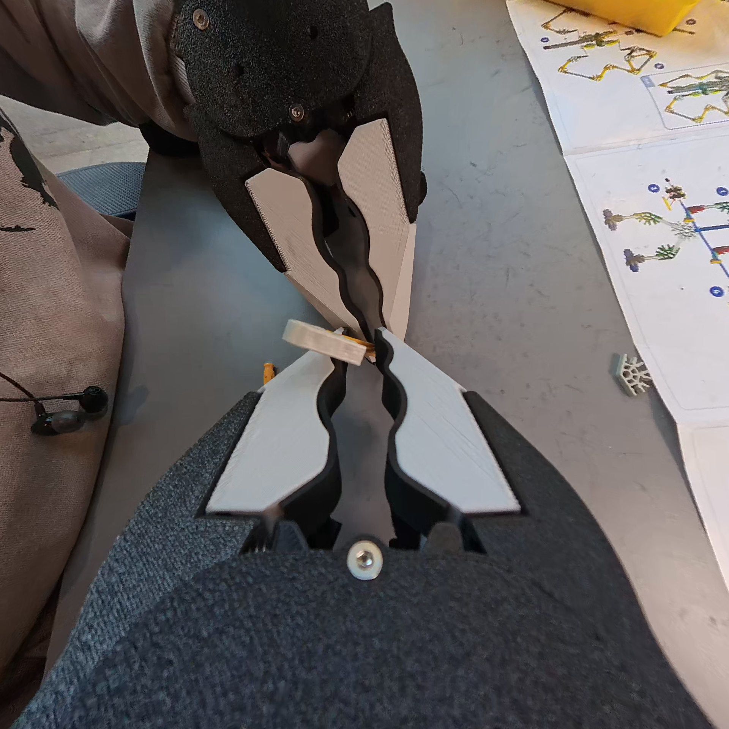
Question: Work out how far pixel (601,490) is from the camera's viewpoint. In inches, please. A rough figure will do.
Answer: 6 in

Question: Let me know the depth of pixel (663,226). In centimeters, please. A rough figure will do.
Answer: 19 cm

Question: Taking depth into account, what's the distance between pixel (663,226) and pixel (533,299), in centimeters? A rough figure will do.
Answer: 10 cm

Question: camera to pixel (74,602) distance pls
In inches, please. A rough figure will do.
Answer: 6 in

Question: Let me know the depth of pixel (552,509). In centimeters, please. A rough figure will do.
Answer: 6 cm

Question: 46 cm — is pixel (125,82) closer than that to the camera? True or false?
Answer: True

